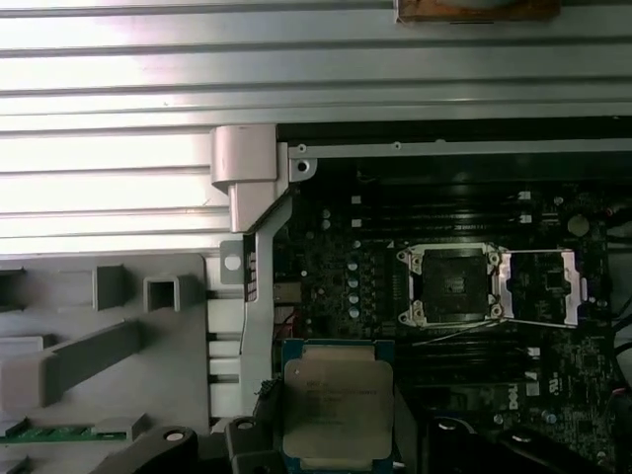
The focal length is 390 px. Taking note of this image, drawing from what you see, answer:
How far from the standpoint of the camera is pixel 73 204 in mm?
373

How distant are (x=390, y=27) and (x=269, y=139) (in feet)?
0.838

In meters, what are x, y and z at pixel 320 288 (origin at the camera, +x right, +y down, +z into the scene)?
(0.006, 0.042, 0.344)

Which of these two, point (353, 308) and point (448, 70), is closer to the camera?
point (353, 308)

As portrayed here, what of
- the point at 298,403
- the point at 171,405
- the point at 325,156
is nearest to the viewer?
the point at 298,403

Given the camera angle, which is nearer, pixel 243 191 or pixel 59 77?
pixel 243 191

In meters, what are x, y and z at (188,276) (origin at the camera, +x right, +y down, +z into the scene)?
(-0.116, 0.032, 0.360)

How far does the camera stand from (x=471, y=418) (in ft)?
1.146

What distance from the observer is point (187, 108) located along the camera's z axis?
37.6 cm

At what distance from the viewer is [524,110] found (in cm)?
37.6

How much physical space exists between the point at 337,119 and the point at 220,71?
0.401 feet

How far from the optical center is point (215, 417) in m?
0.365

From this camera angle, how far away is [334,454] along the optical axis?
150 mm

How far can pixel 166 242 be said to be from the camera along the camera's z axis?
0.372 m

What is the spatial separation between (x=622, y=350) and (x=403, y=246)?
8.79 inches

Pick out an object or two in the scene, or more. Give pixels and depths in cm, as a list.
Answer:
- cpu (336,400): 15.1 cm
- socket (453,284): 34.9 cm

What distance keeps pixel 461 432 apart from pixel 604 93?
40.9cm

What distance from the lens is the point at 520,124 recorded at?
204mm
